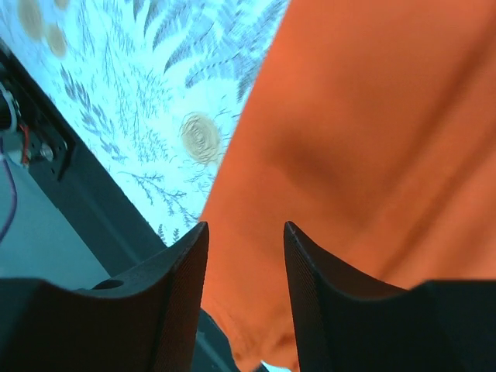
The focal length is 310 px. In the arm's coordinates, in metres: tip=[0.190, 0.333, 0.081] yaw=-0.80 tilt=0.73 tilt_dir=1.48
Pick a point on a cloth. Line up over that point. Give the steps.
Cloth: pixel (364, 142)
Spot straight below the gripper: (291, 193)
Error right in the picture ≈ 0.040 m
Error up in the picture ≈ 0.036 m
Picture right, in the arm's axes = (cos(yaw), sin(yaw)) = (cos(-0.80), sin(-0.80)) = (0.697, -0.717)
Picture up, in the arm's axes = (-sin(yaw), cos(yaw)) = (0.717, 0.697)
Move = error right × picture right + error up × picture up = 0.040 × (0.697, -0.717) + 0.036 × (0.717, 0.697) = (0.054, -0.004) m
Target = tip + move = (0.190, 0.333) + (0.054, -0.004) = (0.244, 0.329) m
Distance to move = √(0.054² + (-0.004)²) = 0.054 m
Lined up already (within 0.02 m)? 0.054 ≥ 0.02, so no
